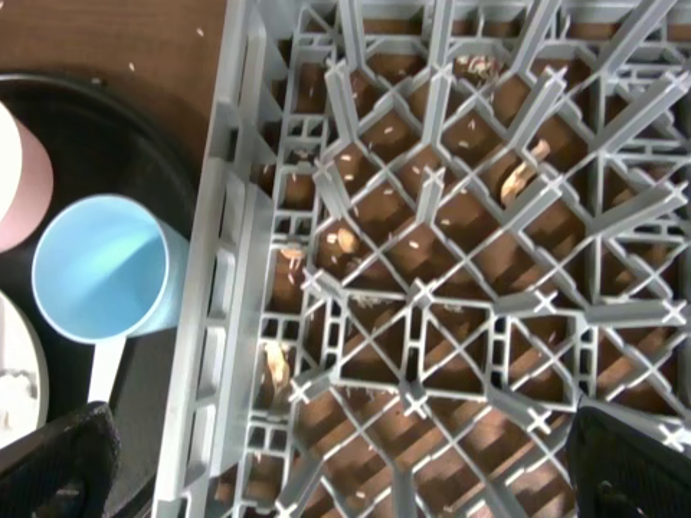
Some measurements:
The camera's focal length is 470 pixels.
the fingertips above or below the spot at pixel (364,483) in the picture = above
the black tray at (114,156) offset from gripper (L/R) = 16.5 cm to the left
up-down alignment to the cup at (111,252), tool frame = 4.6 cm down
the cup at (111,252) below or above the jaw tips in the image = above
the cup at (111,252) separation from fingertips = 24.4 cm
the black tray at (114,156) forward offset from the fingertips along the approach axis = 26.9 cm
